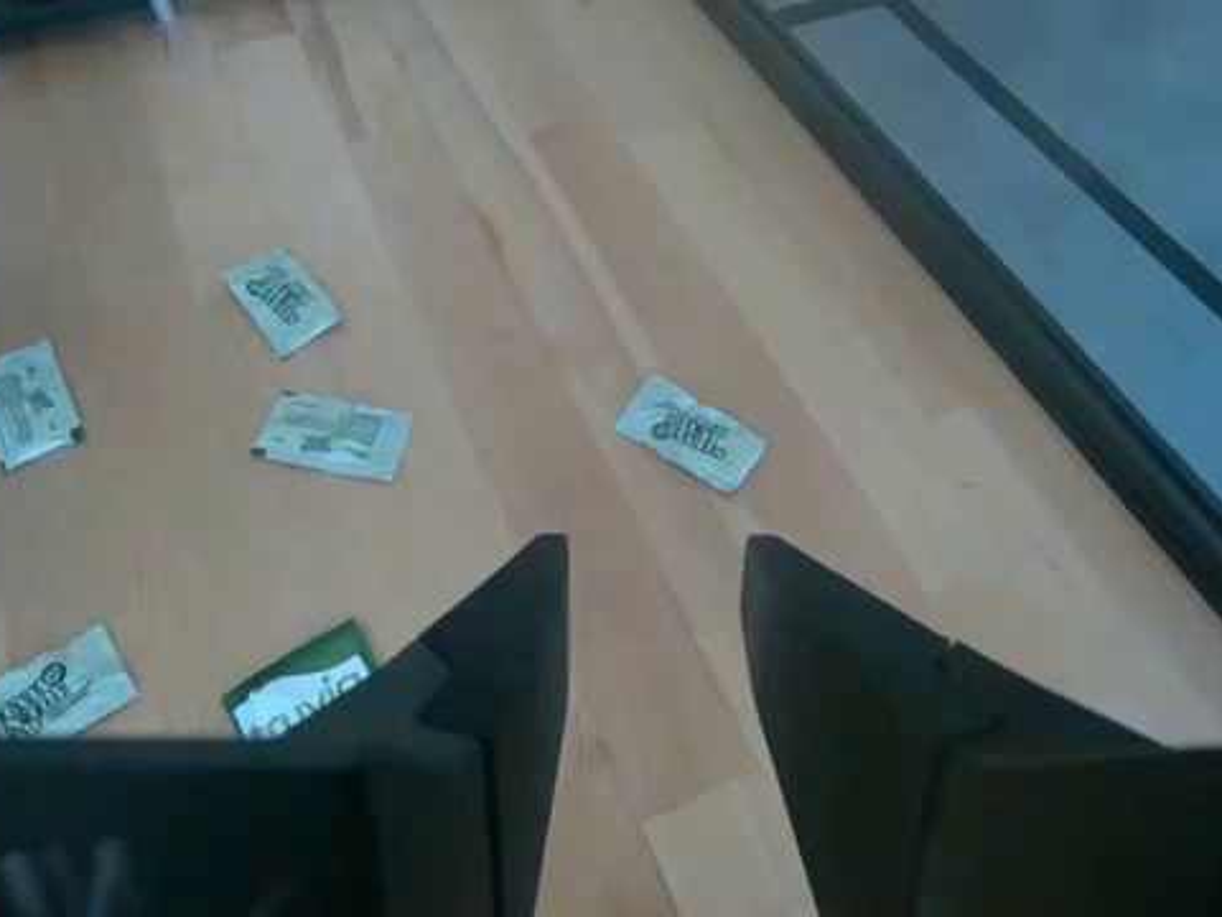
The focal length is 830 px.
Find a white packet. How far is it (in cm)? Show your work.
Position in the image: (696, 436)
Edge pixels: (632, 400), (749, 467)
Apparent span = sqrt((749 - 632)**2 + (467 - 400)**2) = 135 px
True span ~ 5.8 cm
Depth = focal length * true span / apparent span = 830 * 5.8 / 135 = 35.7 cm
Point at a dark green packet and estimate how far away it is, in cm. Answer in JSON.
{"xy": [306, 678], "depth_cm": 29.6}
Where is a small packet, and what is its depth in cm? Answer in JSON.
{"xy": [19, 385], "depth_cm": 36.0}
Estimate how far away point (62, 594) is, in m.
0.313
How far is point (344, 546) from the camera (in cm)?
32.7
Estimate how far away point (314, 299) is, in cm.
38.8
